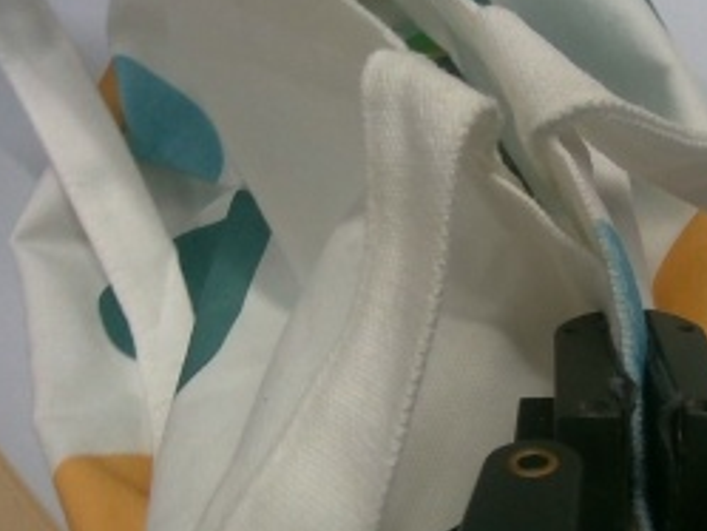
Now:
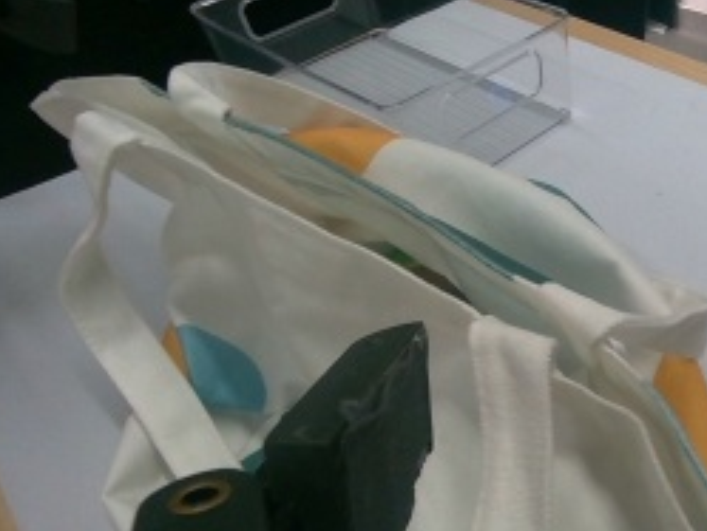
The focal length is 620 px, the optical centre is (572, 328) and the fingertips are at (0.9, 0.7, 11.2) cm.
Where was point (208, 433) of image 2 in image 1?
[134, 188]
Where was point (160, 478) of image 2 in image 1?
[71, 234]
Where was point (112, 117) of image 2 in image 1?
out of view
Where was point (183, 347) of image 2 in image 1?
[117, 85]
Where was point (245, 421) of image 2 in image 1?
[182, 185]
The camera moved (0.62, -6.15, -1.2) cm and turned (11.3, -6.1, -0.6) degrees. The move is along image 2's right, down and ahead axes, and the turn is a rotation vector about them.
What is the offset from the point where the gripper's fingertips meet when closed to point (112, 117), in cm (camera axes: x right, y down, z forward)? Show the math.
Same point in image 1: out of view, so can't triangulate
Estimated depth ≈ 23.2 cm
Right of the camera ≈ -17.4 cm
Down from the camera ≈ -8.0 cm
Offset = (right, down, depth) - fingertips = (-17.4, -8.0, 23.2) - (0.9, 0.7, 11.2) = (-18.3, -8.7, 12.0) cm
Would closing now pinch that exact spot? no
